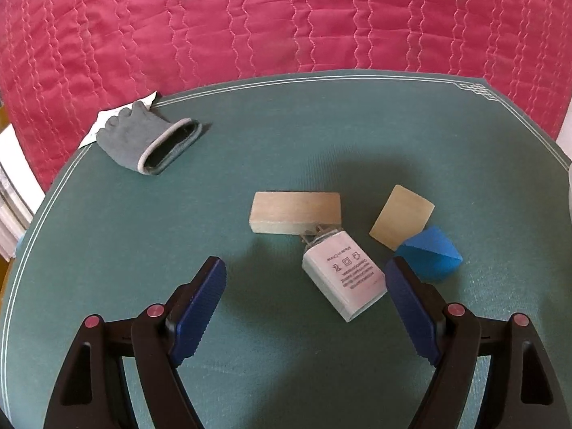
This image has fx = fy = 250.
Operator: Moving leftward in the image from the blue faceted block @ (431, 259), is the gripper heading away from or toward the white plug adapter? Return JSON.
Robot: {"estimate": "toward"}
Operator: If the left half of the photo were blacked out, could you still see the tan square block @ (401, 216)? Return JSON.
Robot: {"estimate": "yes"}
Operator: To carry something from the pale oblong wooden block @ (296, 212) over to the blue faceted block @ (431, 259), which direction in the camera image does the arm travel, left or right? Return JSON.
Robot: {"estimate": "right"}
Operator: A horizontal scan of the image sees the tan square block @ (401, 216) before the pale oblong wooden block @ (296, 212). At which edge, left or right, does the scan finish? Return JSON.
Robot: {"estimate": "left"}
